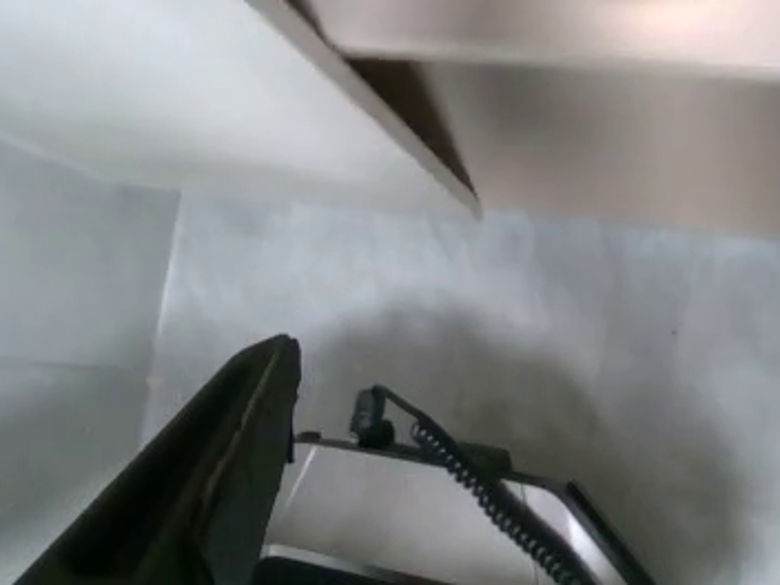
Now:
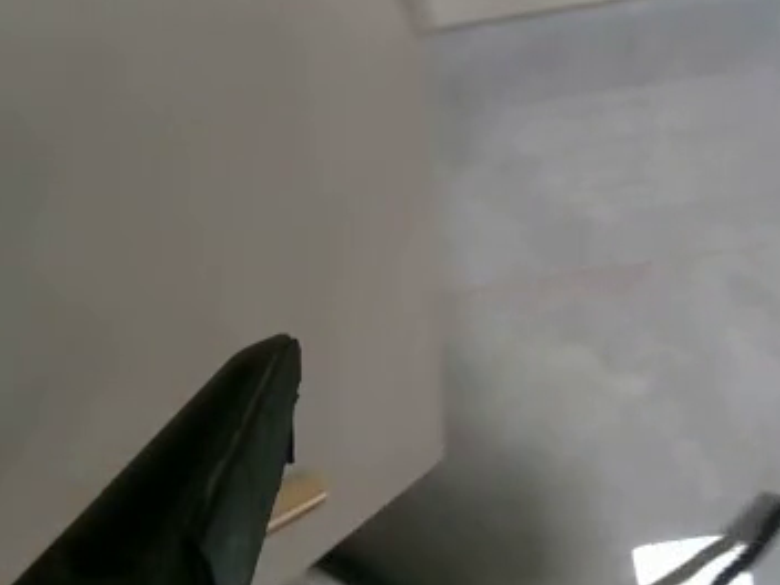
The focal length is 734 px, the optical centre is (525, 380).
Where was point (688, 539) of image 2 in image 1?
out of view
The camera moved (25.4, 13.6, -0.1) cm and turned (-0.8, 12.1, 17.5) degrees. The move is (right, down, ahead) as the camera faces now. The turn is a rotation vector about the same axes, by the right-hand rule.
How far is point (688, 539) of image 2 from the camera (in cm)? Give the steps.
Same point in image 1: out of view, so can't triangulate
Depth by eye ≈ 77.2 cm
